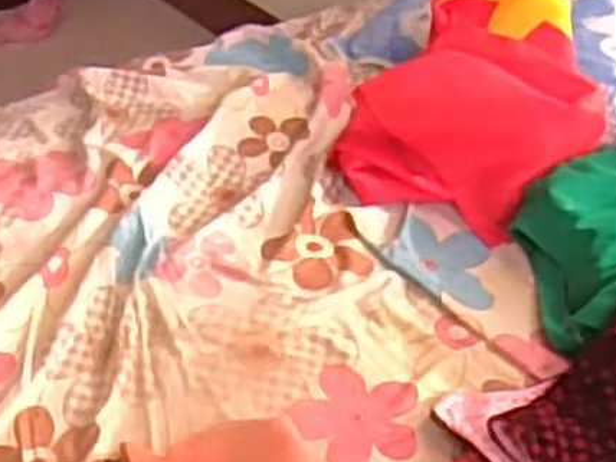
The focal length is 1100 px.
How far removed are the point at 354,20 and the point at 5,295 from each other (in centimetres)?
62.9

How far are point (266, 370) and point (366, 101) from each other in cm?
30.9

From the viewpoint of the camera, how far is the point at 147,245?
3.326 feet

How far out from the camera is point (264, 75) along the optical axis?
4.063 feet

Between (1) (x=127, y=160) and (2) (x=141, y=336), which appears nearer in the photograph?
(2) (x=141, y=336)

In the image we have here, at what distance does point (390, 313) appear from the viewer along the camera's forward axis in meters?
0.961

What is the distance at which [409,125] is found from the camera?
3.498 ft

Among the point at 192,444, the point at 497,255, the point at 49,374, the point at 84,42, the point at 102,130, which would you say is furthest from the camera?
the point at 84,42

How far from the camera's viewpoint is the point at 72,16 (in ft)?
7.719

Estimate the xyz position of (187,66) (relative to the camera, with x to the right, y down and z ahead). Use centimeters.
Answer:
(-14.3, -19.5, 129.2)

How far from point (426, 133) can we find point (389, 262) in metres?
0.140

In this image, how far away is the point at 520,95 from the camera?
40.37 inches

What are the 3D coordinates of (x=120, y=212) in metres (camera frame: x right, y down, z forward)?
(-0.179, -0.018, 1.043)

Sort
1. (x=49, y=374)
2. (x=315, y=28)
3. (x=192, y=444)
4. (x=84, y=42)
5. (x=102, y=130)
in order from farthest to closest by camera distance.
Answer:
(x=84, y=42), (x=315, y=28), (x=102, y=130), (x=49, y=374), (x=192, y=444)

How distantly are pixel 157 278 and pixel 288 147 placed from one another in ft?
0.767

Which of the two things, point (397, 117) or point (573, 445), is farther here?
point (397, 117)

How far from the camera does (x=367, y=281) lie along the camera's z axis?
990 mm

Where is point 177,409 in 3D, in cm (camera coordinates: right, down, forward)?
(-10.3, 14.1, 87.2)

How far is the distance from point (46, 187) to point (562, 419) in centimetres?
54.9

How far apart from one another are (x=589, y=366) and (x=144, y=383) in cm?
35.3

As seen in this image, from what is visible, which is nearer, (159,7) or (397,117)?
(397,117)

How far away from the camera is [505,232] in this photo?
1.021 m

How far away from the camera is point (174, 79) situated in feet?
4.168
